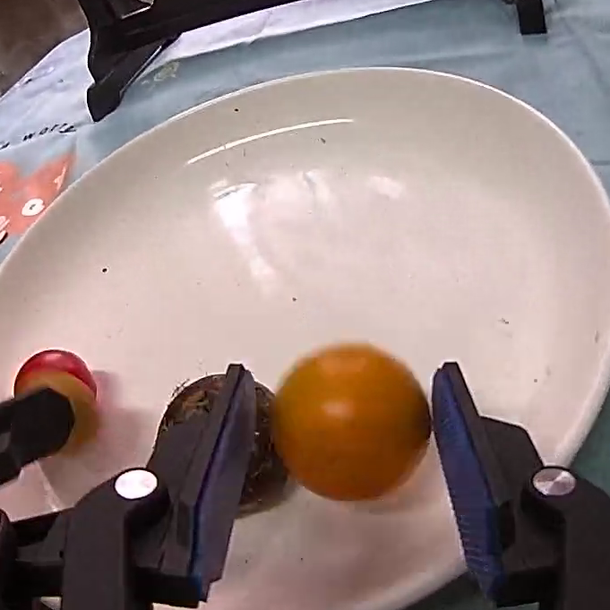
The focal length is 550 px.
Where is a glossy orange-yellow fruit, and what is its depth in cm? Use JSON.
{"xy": [352, 413], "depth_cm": 10.9}
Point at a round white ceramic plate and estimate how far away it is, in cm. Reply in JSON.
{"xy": [407, 210], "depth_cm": 22.3}
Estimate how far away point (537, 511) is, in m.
0.07
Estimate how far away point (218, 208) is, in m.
0.26
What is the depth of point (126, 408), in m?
0.19
